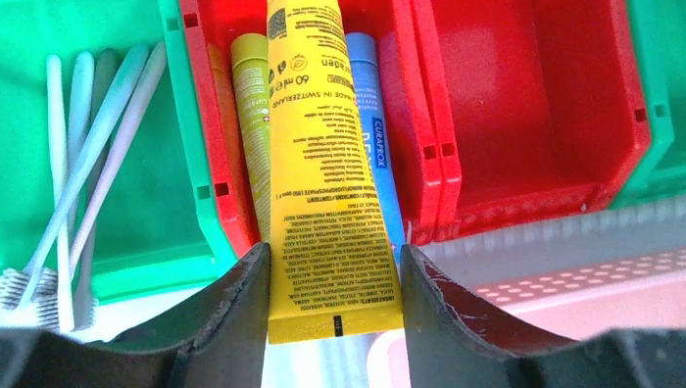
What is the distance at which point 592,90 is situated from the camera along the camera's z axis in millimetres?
258

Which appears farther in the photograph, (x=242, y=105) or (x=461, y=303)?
(x=242, y=105)

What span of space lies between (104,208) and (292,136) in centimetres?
20.8

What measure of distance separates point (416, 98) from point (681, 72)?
23.3 centimetres

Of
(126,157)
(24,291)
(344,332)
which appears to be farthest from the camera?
(126,157)

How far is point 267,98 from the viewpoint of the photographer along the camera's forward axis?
25.1 centimetres

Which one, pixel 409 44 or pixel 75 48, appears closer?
pixel 409 44

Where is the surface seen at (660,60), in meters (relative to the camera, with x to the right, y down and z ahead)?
(0.175, -0.074, 0.231)

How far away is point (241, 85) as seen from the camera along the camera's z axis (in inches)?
10.19

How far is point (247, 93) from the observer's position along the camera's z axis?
255 mm

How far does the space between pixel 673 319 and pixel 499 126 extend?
19.9cm

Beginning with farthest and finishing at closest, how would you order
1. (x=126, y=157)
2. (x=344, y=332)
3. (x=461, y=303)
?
(x=126, y=157), (x=344, y=332), (x=461, y=303)

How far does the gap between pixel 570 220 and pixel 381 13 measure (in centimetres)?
20.3

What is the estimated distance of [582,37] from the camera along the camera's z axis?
25.8 cm

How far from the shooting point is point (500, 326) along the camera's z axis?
74mm

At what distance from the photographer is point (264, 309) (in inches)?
4.04

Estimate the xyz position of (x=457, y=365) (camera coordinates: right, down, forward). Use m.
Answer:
(0.018, 0.027, 0.066)

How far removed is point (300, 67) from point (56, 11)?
16.9 cm

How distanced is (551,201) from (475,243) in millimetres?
61

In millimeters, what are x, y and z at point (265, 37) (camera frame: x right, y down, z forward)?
(-50, -100, 272)

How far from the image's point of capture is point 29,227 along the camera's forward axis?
0.769 ft

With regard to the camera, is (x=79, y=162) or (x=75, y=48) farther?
(x=75, y=48)

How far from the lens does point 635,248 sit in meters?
0.313
